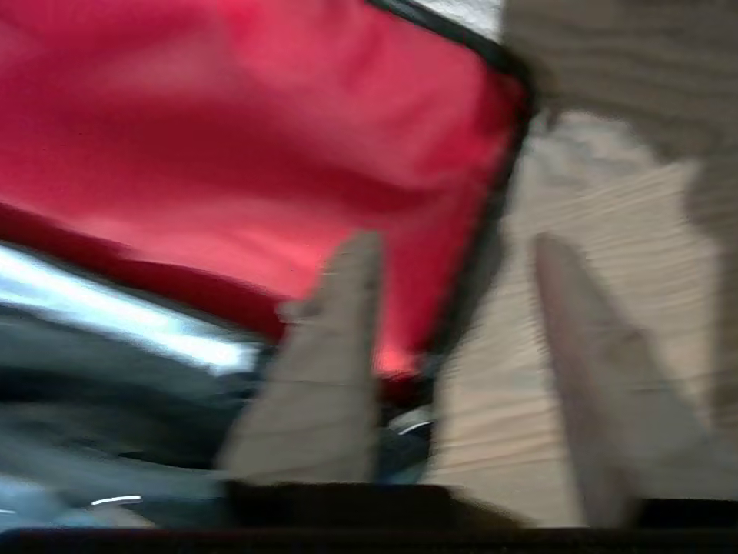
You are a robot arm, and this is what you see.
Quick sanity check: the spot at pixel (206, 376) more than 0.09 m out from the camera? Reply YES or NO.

YES

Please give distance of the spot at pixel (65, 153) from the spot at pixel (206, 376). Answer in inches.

The distance is about 5 in.

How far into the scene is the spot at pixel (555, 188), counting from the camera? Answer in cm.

30 cm or so.

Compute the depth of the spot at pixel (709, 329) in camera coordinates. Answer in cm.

Roughly 33 cm from the viewpoint.

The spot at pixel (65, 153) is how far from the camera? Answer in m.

Estimated at 0.23 m.

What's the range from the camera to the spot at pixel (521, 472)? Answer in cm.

The camera is 46 cm from the spot at pixel (521, 472).

